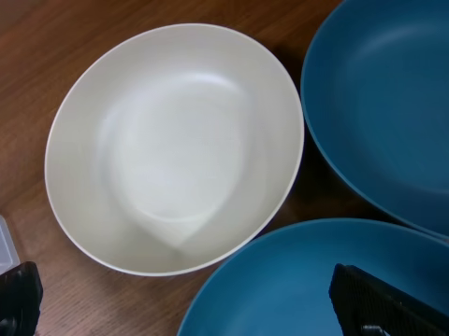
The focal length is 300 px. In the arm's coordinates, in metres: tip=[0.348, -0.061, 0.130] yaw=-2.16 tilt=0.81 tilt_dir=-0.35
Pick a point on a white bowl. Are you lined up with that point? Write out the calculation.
White bowl: pixel (176, 136)
Spot straight below the gripper: (234, 278)
Error right in the image ~ -0.053 m
Error up in the image ~ 0.121 m
Image right, in the arm's axes = (cos(yaw), sin(yaw)) = (cos(-2.16), sin(-2.16)) = (-0.556, -0.831)
Image up, in the arm's axes = (-sin(yaw), cos(yaw)) = (0.831, -0.556)
Move = error right * image right + error up * image up = -0.053 * (-0.556, -0.831) + 0.121 * (0.831, -0.556) = (0.130, -0.023) m
New position = tip + move = (0.348, -0.061) + (0.130, -0.023) = (0.478, -0.084) m
Length of the move = sqrt(0.130**2 + (-0.023)**2) = 0.132 m
Lined up (within 0.02 m)? 0.132 >= 0.02, so no
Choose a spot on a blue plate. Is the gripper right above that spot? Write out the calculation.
Blue plate: pixel (398, 83)
Spot straight below the gripper: (234, 278)
Error right in the image ~ 0.133 m
Error up in the image ~ 0.147 m
Image right, in the arm's axes = (cos(yaw), sin(yaw)) = (cos(-2.16), sin(-2.16)) = (-0.556, -0.831)
Image up, in the arm's axes = (-sin(yaw), cos(yaw)) = (0.831, -0.556)
Move = error right * image right + error up * image up = 0.133 * (-0.556, -0.831) + 0.147 * (0.831, -0.556) = (0.048, -0.192) m
New position = tip + move = (0.348, -0.061) + (0.048, -0.192) = (0.396, -0.253) m
Length of the move = sqrt(0.048**2 + (-0.192)**2) = 0.198 m
Lined up (within 0.02 m)? 0.198 >= 0.02, so no
